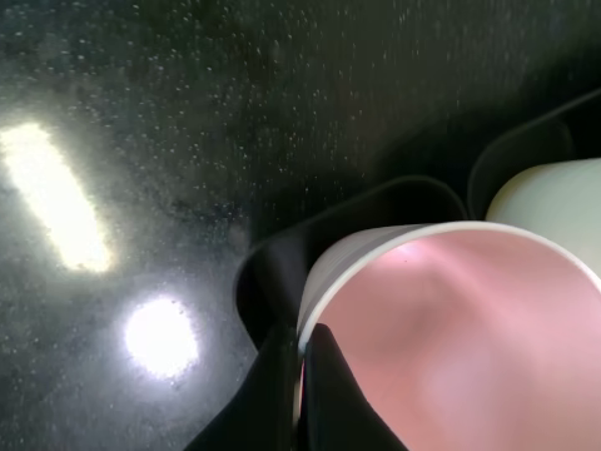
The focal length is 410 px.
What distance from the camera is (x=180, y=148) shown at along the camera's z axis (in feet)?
0.54

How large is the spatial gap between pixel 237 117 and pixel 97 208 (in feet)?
0.22

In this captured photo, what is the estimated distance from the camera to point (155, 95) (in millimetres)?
158

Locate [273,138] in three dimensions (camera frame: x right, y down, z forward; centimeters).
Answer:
(-1.1, -3.6, 17.0)

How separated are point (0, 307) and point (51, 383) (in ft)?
0.13

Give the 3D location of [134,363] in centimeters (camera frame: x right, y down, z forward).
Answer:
(-7.4, 6.1, 17.5)

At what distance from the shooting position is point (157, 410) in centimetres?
18.1

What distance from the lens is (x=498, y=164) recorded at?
18.2cm

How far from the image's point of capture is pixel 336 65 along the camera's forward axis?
16.9 centimetres

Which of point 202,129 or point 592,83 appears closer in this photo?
point 202,129

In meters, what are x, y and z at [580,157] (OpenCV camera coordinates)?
(0.126, -0.031, 0.188)

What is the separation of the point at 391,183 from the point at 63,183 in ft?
0.45

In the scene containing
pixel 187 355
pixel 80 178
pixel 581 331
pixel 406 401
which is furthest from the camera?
pixel 187 355

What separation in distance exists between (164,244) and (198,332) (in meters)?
0.04

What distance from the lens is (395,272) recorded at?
0.518 feet

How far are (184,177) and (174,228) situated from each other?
22 mm

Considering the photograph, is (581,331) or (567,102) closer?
(581,331)

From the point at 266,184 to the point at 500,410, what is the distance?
0.11 metres

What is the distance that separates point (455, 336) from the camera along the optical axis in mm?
139

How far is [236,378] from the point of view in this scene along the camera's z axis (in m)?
0.19

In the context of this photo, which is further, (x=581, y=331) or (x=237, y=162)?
(x=237, y=162)

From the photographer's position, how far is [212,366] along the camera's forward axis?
0.18 meters

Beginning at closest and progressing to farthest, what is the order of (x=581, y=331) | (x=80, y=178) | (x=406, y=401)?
1. (x=581, y=331)
2. (x=406, y=401)
3. (x=80, y=178)
